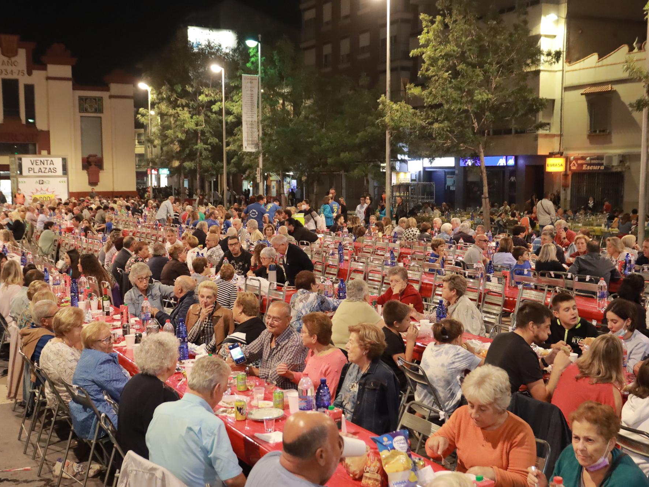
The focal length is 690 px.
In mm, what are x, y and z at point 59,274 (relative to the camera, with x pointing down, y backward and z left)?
(485, -10752, 4145)

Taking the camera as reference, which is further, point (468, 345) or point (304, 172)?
point (304, 172)

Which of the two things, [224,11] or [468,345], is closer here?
[468,345]

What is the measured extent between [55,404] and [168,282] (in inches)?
152

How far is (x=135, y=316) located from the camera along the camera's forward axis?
28.6 ft

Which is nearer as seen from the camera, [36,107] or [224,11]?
[36,107]

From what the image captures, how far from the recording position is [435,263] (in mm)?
11259

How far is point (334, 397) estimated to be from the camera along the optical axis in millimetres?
5366

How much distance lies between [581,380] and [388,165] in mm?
19520

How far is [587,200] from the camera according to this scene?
28.5 m

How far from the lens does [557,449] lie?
418 cm

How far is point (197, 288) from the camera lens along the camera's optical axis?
833 centimetres

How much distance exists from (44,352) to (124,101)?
159 feet

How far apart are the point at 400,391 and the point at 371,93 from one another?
26.0 metres

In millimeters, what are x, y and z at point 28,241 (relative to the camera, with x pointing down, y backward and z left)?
(-60, -22723, 9794)

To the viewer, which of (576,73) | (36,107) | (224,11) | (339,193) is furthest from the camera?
(224,11)

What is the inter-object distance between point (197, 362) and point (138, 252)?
24.0 feet

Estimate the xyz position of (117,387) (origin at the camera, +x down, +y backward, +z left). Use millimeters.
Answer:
(1136, -5451, 1638)

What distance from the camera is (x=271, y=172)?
113ft

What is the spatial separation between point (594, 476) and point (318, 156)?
27.0 m

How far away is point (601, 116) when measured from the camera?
91.0 feet

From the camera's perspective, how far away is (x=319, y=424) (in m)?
3.00

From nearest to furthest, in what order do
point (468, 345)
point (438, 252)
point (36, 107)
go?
point (468, 345), point (438, 252), point (36, 107)
